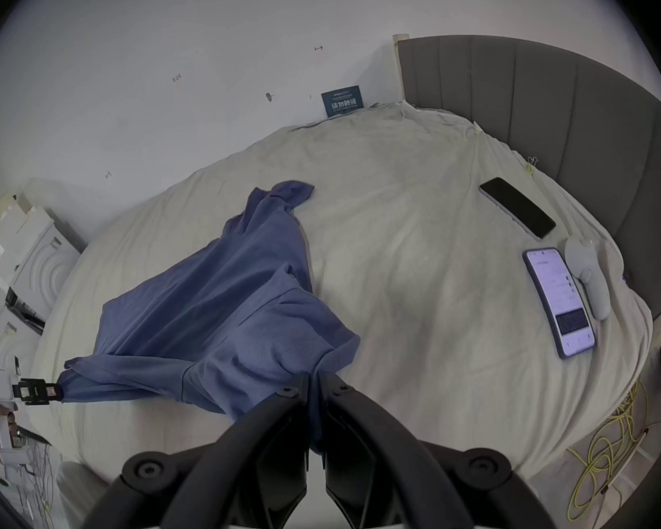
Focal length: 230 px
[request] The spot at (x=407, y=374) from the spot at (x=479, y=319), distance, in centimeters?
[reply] 10.8 centimeters
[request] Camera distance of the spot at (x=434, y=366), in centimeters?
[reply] 21.4 centimeters
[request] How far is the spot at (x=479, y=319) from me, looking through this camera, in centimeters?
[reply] 22.9 centimeters
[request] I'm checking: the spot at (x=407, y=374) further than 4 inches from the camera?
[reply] yes
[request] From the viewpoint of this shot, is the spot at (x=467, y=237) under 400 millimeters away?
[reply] yes
